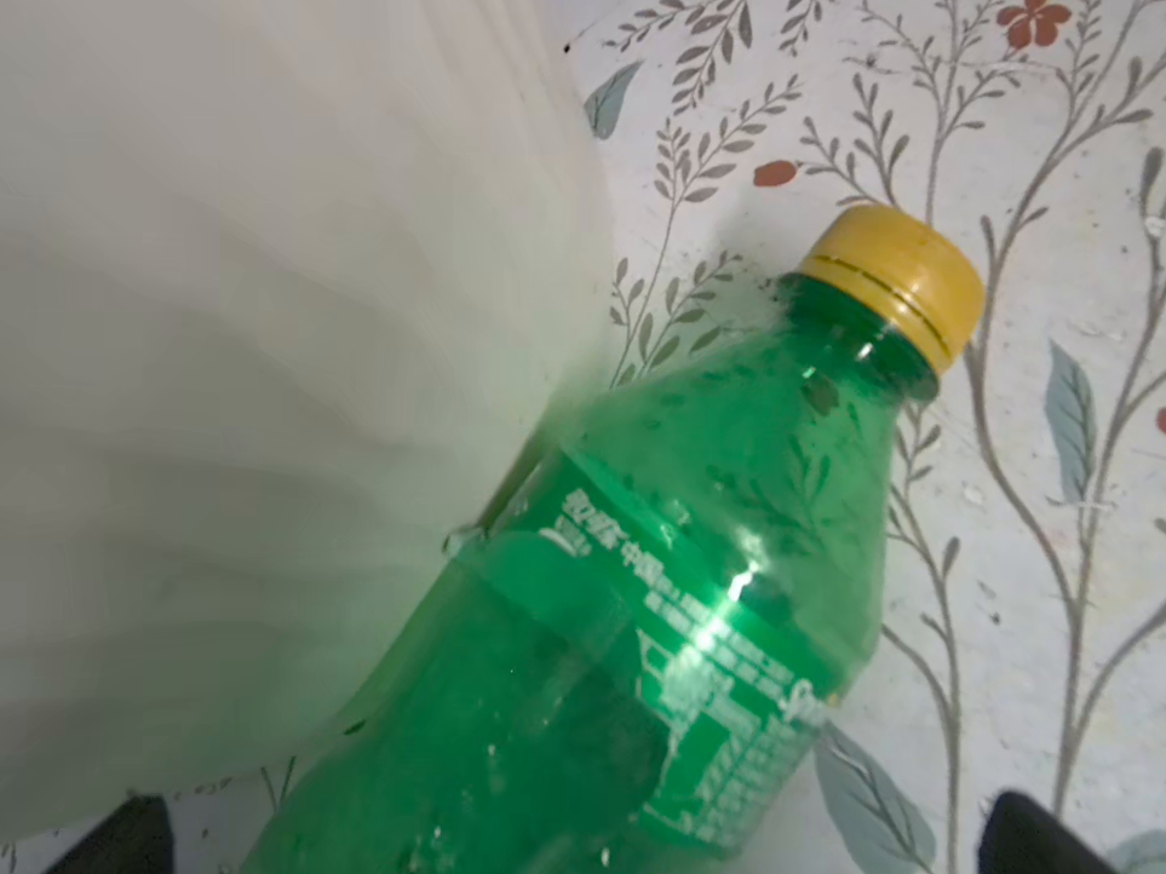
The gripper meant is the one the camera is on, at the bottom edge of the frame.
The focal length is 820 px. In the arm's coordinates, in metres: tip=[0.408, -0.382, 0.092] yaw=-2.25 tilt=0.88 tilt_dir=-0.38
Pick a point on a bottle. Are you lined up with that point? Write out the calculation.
Bottle: at (645, 637)
Where the gripper would land if lowered vertically: (608, 829)
Error right in the image: about 0.007 m
Error up in the image: about 0.023 m
Image right, in the arm's axes = (cos(yaw), sin(yaw)) = (cos(-2.25), sin(-2.25)) = (-0.628, -0.778)
Image up, in the arm's axes = (-sin(yaw), cos(yaw)) = (0.778, -0.628)
Move = error right * image right + error up * image up = 0.007 * (-0.628, -0.778) + 0.023 * (0.778, -0.628) = (0.013, -0.020) m
New position = tip + move = (0.408, -0.382) + (0.013, -0.020) = (0.421, -0.402) m
Distance to move = sqrt(0.013^2 + (-0.020)^2) = 0.024 m
Lined up (within 0.02 m)? 0.024 >= 0.02, so no
